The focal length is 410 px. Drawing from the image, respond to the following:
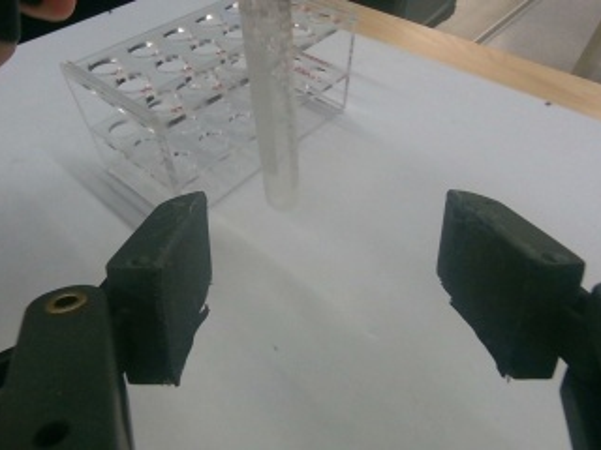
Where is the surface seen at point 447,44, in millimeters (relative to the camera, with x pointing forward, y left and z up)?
(420, -152, 187)

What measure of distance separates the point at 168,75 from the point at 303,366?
0.157m

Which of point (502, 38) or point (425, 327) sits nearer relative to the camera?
point (425, 327)

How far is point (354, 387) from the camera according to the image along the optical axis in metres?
0.176

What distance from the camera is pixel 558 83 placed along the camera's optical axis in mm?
373

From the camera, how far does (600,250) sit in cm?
22.5

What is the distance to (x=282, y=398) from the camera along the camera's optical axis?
0.172 m

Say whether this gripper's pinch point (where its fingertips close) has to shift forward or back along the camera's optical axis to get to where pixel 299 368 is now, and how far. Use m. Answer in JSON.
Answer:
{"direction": "forward", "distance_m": 0.068}

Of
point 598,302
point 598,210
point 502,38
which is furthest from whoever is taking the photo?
point 502,38

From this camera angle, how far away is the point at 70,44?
0.368 m

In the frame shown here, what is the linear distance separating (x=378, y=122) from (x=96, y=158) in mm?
196

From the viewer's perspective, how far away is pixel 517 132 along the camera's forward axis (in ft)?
0.959

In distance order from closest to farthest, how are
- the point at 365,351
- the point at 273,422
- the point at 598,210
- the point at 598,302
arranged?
1. the point at 598,302
2. the point at 273,422
3. the point at 365,351
4. the point at 598,210

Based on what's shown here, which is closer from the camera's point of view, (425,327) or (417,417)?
(417,417)

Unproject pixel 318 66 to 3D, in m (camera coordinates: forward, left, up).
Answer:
(0.263, -0.011, 0.102)

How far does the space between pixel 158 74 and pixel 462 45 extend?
33.4 centimetres

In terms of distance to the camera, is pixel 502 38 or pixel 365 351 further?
pixel 502 38

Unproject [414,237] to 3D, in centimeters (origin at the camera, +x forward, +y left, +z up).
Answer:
(22.9, -6.4, -0.7)

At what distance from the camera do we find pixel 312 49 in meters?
0.366

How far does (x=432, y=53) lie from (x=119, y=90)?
1.051 ft

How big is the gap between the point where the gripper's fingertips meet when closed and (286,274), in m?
0.102

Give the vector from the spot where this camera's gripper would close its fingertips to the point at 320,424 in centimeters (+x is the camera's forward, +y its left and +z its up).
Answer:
(5.3, 0.0, -7.3)

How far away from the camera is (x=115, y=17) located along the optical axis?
15.88 inches

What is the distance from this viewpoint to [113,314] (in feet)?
0.236

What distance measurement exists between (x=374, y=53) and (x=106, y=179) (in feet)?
0.822

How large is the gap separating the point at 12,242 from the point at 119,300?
196mm

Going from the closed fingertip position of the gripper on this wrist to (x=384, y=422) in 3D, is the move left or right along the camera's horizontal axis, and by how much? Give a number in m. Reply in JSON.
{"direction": "right", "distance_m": 0.027}
